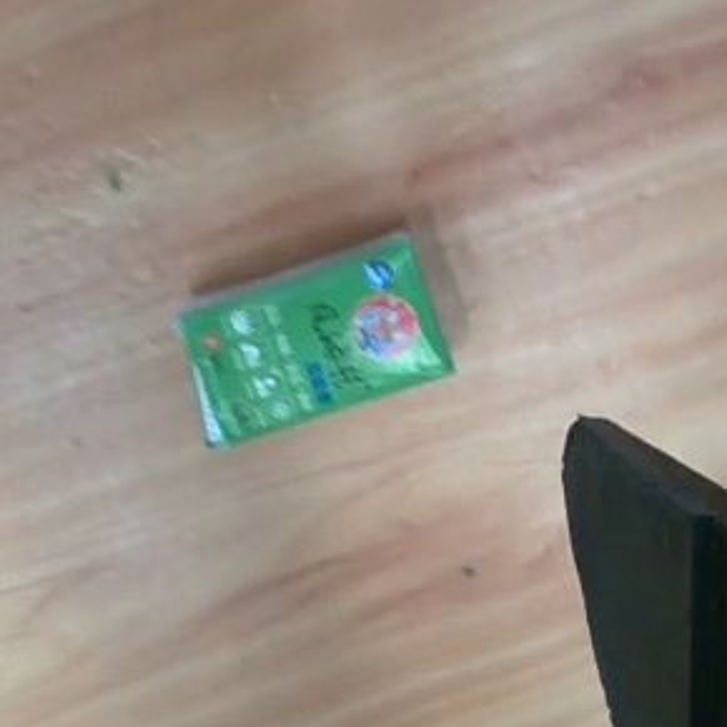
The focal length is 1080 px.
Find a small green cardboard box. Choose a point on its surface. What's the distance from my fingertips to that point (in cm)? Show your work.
Where the fingertips would meet: at (248, 444), depth ~ 14.9 cm
Small green cardboard box: at (312, 339), depth ~ 24.6 cm
Forward = object depth - fingertip depth = 24.6 - 14.9 = 9.7 cm
Right of the fingertips ~ 1.1 cm
Down from the fingertips ~ -1.1 cm
Total distance = sqrt(forward**2 + right**2 + down**2) = sqrt(9.7**2 + 1.1**2 + (-1.1)**2) = 9.8 cm
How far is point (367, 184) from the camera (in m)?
0.256
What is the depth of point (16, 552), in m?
0.286
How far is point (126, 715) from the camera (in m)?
0.299
